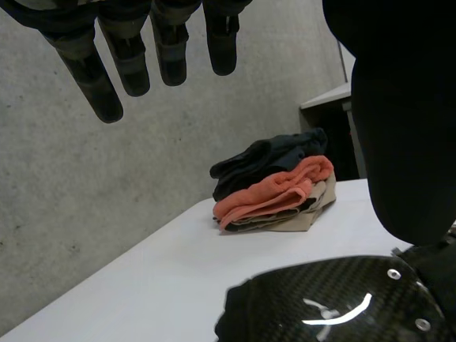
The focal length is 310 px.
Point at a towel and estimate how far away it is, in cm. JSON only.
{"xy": [281, 191], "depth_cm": 56.1}
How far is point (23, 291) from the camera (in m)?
0.596
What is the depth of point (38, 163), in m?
0.639
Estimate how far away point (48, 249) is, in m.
0.640
